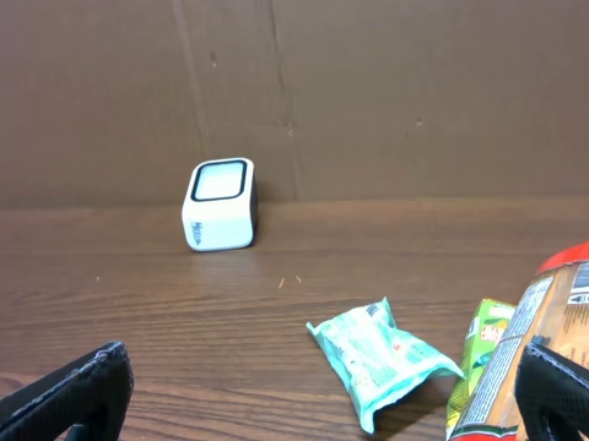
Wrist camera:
I need to center on the green packet at <383, 360>. Shift left or right? Answer: Right for the green packet at <383, 360>.
would 30 centimeters of forward travel leave the gripper short of the green packet at <383, 360>
(Y/N) Answer: N
